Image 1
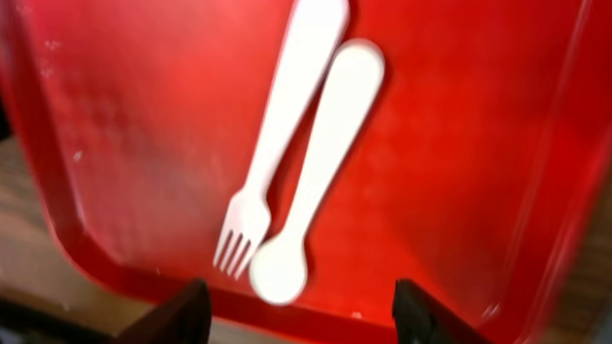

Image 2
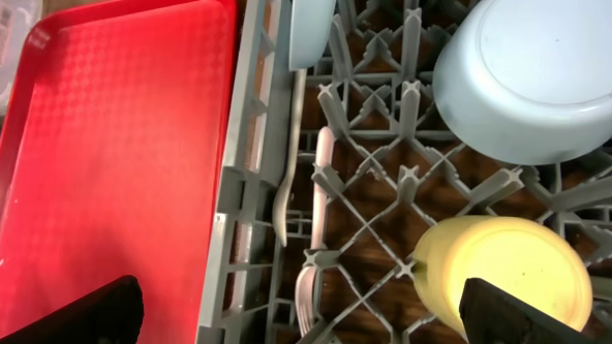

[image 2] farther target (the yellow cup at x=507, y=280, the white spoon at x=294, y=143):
The white spoon
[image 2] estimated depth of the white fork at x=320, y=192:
10.2 inches
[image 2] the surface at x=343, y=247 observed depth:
10.6 inches
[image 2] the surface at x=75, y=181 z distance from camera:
14.4 inches
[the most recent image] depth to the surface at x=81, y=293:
13.0 inches
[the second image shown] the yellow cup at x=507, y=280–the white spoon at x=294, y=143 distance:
7.2 inches
